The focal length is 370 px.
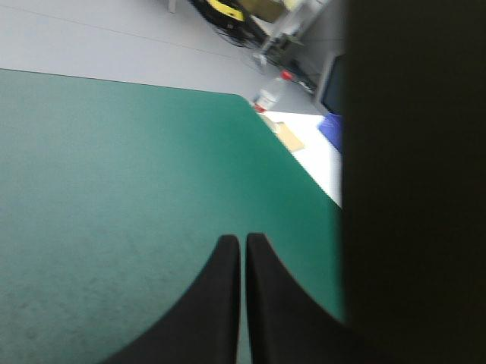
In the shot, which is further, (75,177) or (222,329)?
(75,177)

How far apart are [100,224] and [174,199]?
115 millimetres

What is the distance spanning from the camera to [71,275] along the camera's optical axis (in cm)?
34.3

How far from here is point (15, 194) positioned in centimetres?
36.2

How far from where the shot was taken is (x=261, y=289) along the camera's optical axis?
0.083 metres

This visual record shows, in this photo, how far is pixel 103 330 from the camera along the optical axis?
12.92 inches

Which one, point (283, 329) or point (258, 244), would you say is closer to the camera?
point (283, 329)

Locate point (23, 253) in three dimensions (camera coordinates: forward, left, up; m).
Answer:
(0.330, 0.188, -0.078)

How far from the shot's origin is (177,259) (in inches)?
16.79

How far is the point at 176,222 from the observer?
1.523 ft

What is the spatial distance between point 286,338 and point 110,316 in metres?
0.320

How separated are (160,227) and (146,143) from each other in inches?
5.55

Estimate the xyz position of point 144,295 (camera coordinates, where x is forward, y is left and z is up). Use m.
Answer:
(0.374, 0.094, -0.131)

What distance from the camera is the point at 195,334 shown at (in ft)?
0.218

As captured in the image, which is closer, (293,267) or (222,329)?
(222,329)

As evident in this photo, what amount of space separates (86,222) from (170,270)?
10.2 cm

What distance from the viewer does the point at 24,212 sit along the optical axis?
35.6 cm
